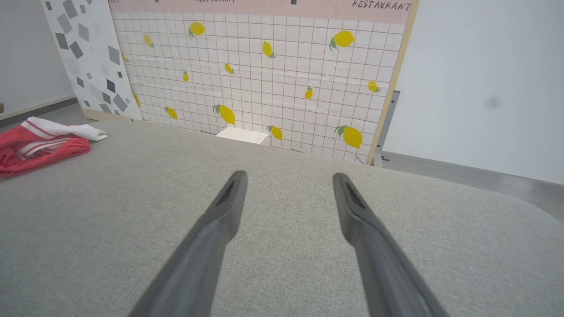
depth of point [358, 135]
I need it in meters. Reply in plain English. Roughly 0.914 m.
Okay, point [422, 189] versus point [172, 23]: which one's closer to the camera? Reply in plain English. Pretty sure it's point [422, 189].
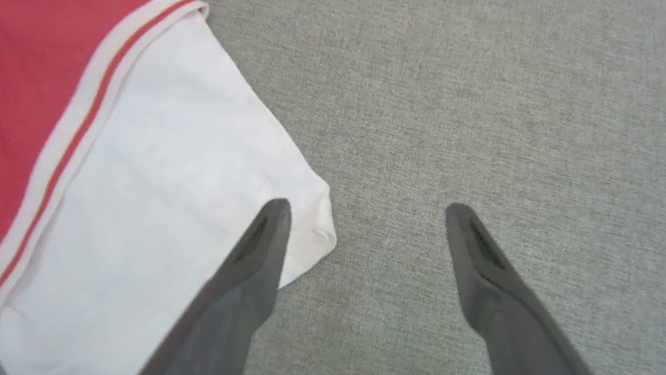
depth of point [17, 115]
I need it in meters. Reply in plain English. Roughly 0.172 m.
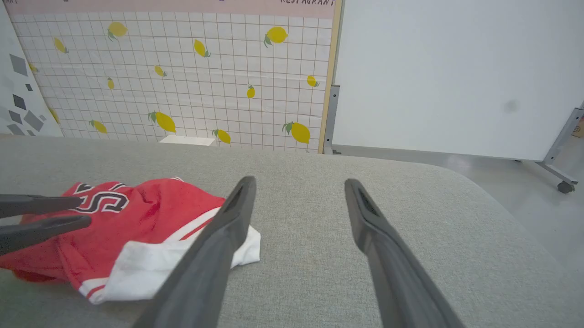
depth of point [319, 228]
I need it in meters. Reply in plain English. Roughly 0.279 m.
